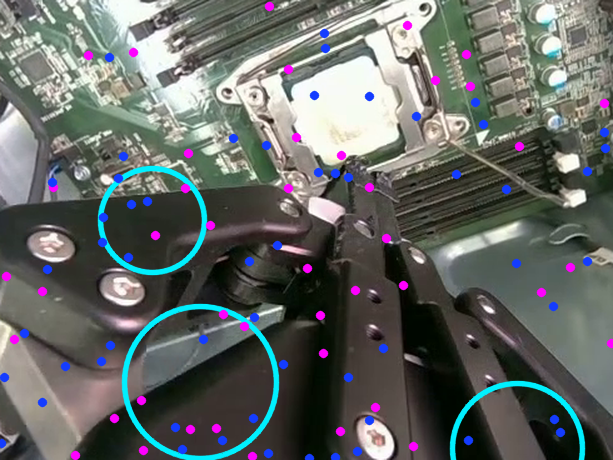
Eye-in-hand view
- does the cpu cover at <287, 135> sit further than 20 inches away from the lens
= No.
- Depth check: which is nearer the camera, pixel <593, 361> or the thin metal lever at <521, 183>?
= pixel <593, 361>
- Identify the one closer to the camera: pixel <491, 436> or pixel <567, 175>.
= pixel <491, 436>
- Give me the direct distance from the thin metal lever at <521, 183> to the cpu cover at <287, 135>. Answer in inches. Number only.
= 4.7
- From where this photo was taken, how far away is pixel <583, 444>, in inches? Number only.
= 3.4
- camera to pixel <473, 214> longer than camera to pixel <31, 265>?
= Yes.
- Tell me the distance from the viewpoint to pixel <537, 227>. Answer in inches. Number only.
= 9.9
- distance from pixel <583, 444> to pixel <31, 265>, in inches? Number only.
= 3.7
